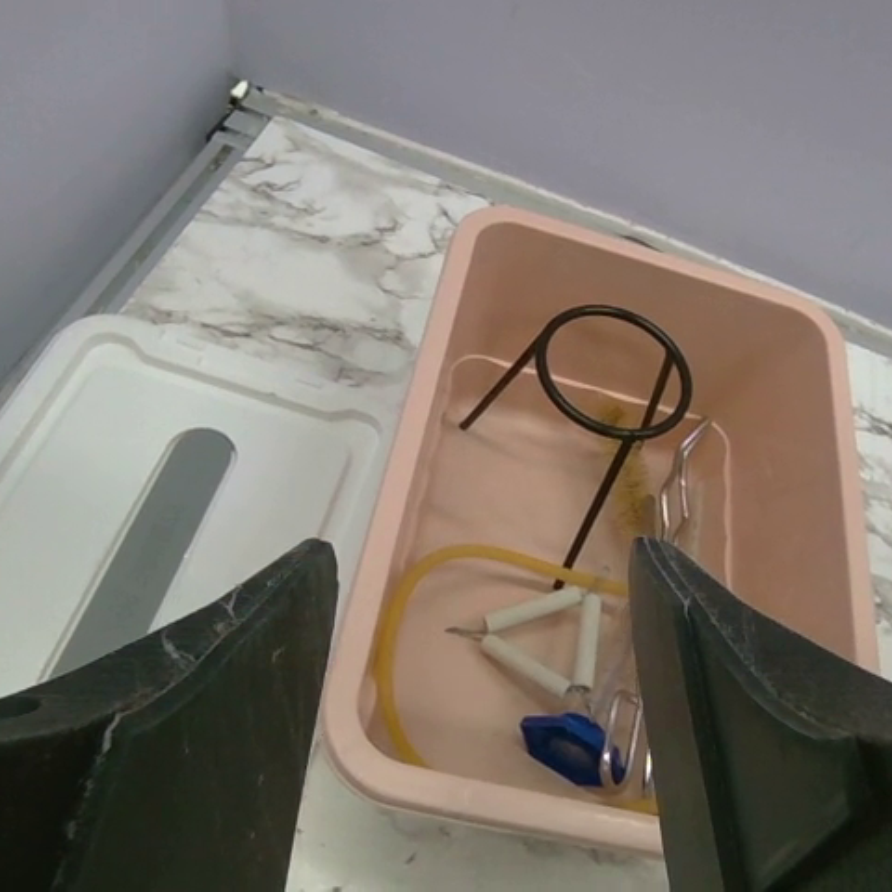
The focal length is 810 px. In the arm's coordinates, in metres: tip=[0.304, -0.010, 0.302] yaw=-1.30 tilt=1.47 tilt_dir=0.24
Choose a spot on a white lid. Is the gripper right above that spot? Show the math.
White lid: at (110, 515)
Spot straight below the gripper: (385, 751)
Offset right in the picture: about -0.138 m
Offset up in the picture: about 0.140 m
Picture right, in the arm's axes = (cos(yaw), sin(yaw)) = (cos(-1.30), sin(-1.30)) = (0.267, -0.964)
Picture up, in the arm's axes = (-sin(yaw), cos(yaw)) = (0.964, 0.267)
Move = offset right * picture right + offset up * picture up = -0.138 * (0.267, -0.964) + 0.140 * (0.964, 0.267) = (0.098, 0.170) m
New position = tip + move = (0.304, -0.010) + (0.098, 0.170) = (0.402, 0.160) m
Distance to move = sqrt(0.098^2 + 0.170^2) = 0.196 m
Lined up (within 0.02 m)? 0.196 >= 0.02, so no
